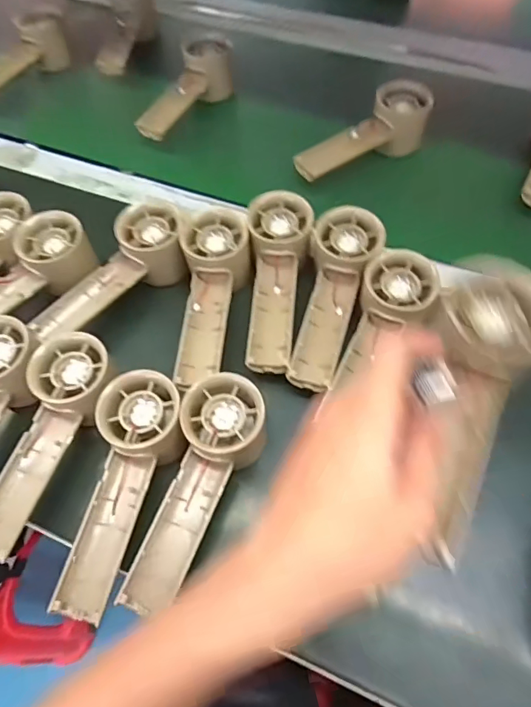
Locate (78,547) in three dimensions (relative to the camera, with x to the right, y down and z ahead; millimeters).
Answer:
(-122, 127, 301)

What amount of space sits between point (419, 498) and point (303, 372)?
0.168 m

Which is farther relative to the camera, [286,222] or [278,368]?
[286,222]

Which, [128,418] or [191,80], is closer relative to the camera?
[128,418]

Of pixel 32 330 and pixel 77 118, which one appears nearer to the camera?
pixel 32 330

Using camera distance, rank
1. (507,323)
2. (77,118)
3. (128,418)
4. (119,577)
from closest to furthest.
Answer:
(507,323) → (119,577) → (128,418) → (77,118)

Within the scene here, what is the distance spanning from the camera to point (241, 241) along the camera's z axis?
38.4 centimetres

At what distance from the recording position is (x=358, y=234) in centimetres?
38.8

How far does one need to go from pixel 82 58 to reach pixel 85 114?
10.1cm

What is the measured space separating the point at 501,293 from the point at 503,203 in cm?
30.1

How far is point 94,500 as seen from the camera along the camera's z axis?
0.314 meters

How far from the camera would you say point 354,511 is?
0.594ft

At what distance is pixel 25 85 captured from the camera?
23.58 inches

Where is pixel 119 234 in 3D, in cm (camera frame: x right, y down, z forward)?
(-12.5, -10.2, 39.1)

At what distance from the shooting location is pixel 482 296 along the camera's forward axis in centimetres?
25.7

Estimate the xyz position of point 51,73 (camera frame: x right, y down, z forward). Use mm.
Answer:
(-288, -376, 612)

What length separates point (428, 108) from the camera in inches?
18.70

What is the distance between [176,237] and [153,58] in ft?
1.369

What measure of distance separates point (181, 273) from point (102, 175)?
189mm

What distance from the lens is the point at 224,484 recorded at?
0.313 meters

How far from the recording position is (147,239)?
0.399 meters

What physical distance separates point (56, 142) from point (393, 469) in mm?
592

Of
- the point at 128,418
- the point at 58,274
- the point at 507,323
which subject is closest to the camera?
the point at 507,323
